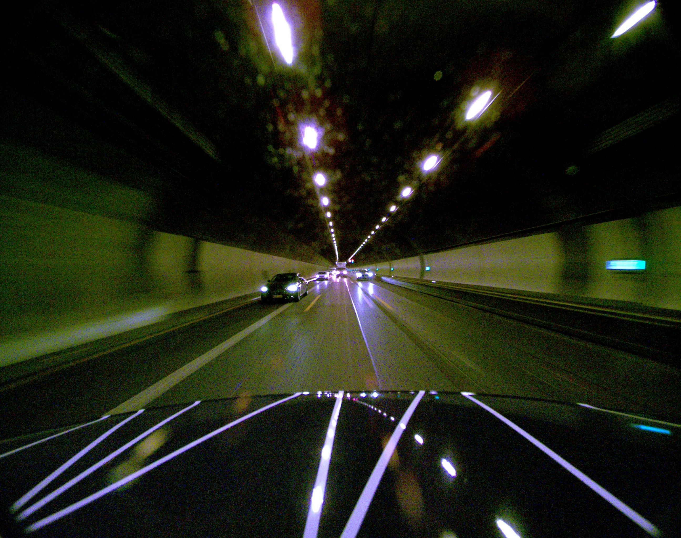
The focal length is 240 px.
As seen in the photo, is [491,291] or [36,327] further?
[491,291]

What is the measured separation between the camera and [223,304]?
12085mm

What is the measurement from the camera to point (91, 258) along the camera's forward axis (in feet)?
19.1

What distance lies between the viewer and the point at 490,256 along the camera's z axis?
648 inches

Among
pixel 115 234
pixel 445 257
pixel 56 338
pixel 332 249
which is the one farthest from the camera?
pixel 332 249

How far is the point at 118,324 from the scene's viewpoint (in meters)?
6.21

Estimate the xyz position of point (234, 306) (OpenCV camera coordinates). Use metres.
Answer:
(-5.01, 1.64, 11.11)

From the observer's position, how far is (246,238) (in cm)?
1539

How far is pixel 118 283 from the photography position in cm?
647

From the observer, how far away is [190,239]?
1013 centimetres

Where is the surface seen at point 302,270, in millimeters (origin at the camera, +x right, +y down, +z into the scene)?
(-6474, -111, 39623)

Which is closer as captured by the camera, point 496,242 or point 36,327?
point 36,327

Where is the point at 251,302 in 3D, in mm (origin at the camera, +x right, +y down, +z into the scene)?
(-4831, 1651, 12833)

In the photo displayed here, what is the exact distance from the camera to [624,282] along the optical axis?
28.3 feet

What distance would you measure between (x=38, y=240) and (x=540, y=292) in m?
17.8

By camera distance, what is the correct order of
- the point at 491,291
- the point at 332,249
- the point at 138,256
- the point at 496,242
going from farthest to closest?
the point at 332,249
the point at 496,242
the point at 491,291
the point at 138,256

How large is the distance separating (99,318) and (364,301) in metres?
9.35

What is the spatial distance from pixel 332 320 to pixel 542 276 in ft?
37.6

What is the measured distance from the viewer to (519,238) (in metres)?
13.4

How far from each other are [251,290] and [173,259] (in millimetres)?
7521

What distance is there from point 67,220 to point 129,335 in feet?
10.0

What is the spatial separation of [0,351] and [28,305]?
0.90 metres
